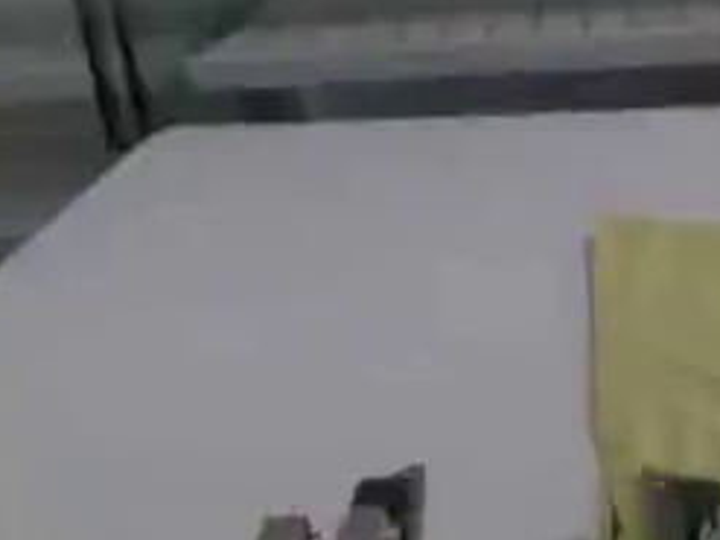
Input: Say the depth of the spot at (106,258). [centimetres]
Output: The camera is 52.0 centimetres from the spot at (106,258).
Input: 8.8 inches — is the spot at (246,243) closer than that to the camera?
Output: No.
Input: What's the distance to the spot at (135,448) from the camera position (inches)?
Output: Around 14.2 inches.
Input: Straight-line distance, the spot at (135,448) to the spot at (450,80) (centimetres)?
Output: About 115.0 centimetres, straight-line.
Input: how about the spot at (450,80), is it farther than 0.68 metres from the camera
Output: Yes.
